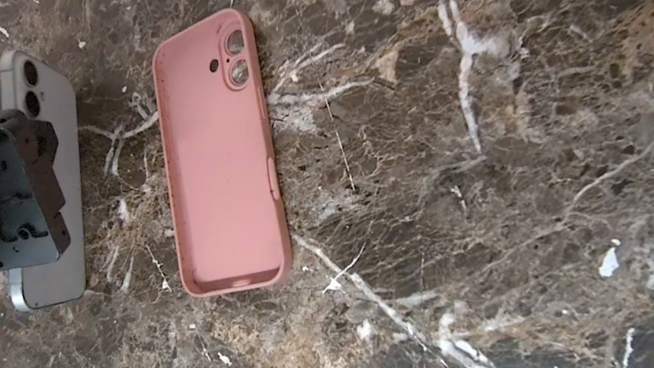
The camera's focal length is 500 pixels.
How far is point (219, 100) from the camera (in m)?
0.301
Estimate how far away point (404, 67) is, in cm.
25.0
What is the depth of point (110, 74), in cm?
35.0
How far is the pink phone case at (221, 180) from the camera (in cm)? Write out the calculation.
Real size: about 15.2 cm
Edges: (195, 24), (240, 289)
Apparent size = sqrt((240 - 195)^2 + (289 - 24)^2) = 269 px
Distance from the camera = focal length * real size / apparent size = 500 * 15.2 / 269 = 28.3 cm
